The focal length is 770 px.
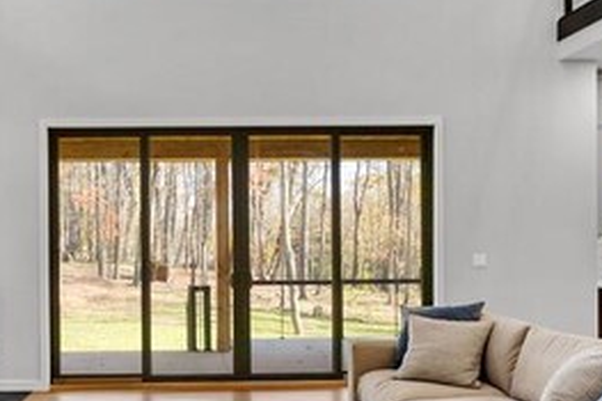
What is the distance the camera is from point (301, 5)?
7084 millimetres

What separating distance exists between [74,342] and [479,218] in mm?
3847

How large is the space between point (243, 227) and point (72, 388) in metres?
2.10

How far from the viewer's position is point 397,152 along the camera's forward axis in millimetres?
7248

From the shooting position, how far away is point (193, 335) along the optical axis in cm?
691

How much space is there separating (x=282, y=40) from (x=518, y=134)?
2.29 metres

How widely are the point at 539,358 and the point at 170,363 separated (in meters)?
3.73

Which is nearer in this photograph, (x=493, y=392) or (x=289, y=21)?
(x=493, y=392)

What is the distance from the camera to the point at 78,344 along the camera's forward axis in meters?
6.79

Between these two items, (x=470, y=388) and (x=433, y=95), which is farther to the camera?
(x=433, y=95)

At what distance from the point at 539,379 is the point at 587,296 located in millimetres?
3621

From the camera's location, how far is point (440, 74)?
23.8 ft

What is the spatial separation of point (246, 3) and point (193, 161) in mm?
1491

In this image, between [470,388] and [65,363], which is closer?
[470,388]

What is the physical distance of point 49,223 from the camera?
667cm

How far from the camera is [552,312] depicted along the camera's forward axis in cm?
729

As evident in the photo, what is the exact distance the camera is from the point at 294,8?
7075mm

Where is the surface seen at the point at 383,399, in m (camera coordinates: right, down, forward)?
(0.44, 1.09, 4.26)

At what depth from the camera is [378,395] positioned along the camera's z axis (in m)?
4.36

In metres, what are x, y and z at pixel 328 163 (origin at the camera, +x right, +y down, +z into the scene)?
(0.22, -0.33, 7.14)

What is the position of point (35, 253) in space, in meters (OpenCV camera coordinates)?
(-2.37, 0.47, 6.61)
